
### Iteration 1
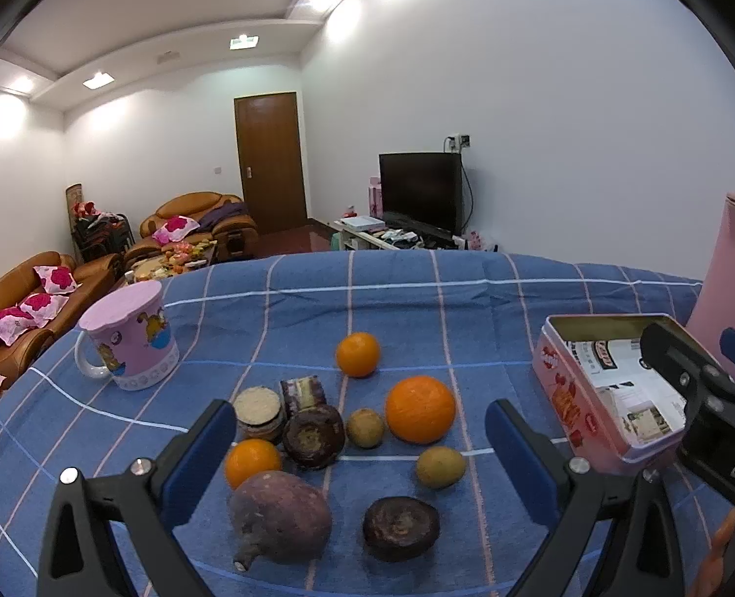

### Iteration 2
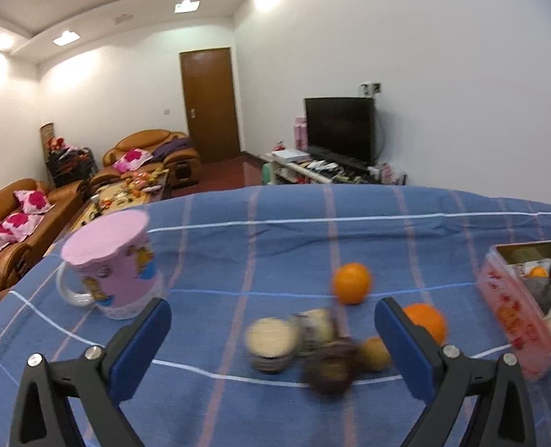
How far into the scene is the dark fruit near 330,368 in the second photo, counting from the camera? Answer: Somewhere near 13.4 centimeters.

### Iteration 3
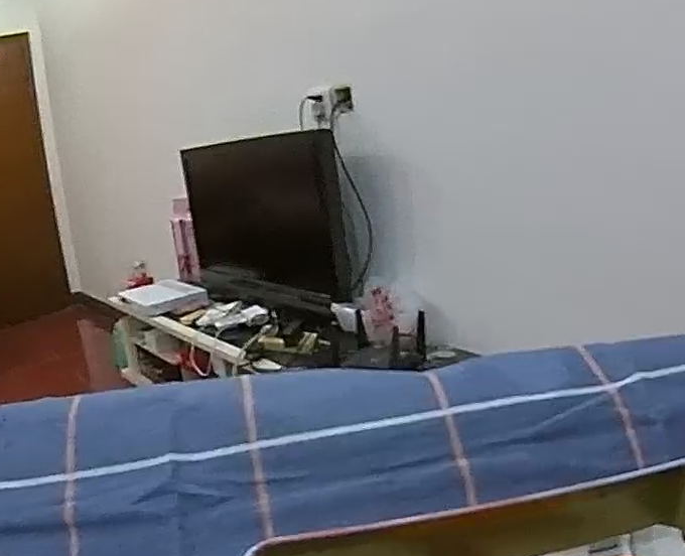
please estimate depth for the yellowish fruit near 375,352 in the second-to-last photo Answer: It's roughly 14.4 centimeters from the lens.
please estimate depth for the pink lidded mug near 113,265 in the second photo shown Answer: Roughly 17.7 centimeters from the viewpoint.

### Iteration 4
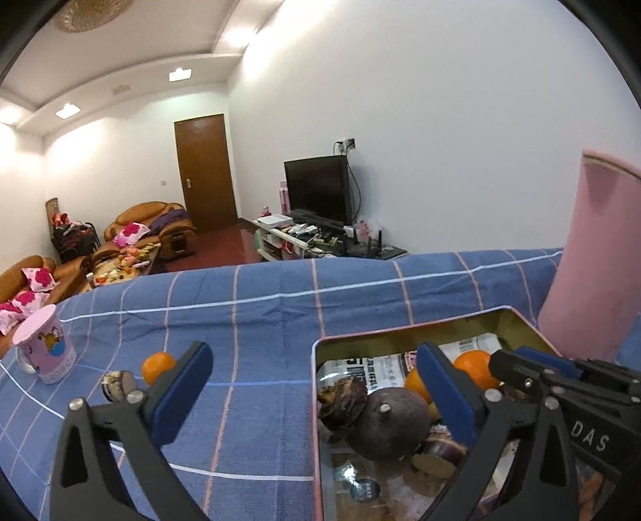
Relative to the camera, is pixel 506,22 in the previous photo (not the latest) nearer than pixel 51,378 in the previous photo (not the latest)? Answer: Yes
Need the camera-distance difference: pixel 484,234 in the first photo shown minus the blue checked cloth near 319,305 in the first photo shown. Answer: Roughly 122.2 centimeters farther from the camera.

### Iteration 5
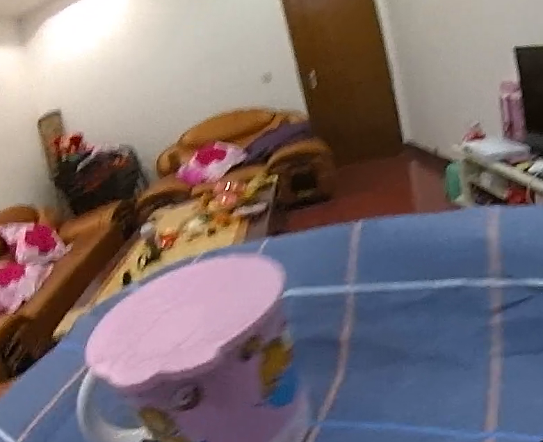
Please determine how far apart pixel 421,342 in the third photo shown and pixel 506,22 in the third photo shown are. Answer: They're about 73.3 centimeters apart.
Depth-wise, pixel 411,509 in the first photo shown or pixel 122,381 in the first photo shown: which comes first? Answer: Pixel 411,509 in the first photo shown is nearer.
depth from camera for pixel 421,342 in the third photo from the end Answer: Looks like 137.6 centimeters.
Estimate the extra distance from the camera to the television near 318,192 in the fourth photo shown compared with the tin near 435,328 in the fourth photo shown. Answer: Around 149.0 centimeters deeper.
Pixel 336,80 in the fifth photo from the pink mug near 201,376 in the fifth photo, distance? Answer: About 428.1 centimeters.
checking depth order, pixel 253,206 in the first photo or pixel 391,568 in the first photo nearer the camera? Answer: The closer one is pixel 391,568 in the first photo.
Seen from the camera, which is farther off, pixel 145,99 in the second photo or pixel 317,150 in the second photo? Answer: The more distant is pixel 145,99 in the second photo.
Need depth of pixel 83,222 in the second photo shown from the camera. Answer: It's roughly 126.5 centimeters from the lens.
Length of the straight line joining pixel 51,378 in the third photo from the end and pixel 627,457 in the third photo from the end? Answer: It comes to 310.4 centimeters.
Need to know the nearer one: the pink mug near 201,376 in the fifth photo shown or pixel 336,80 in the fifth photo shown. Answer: Should be the pink mug near 201,376 in the fifth photo shown.
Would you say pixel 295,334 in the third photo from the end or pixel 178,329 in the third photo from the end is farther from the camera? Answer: Pixel 178,329 in the third photo from the end, it's more distant.
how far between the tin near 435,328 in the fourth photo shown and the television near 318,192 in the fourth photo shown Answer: They're about 161.9 centimeters apart.
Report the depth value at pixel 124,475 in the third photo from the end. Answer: Approximately 25.8 centimeters.
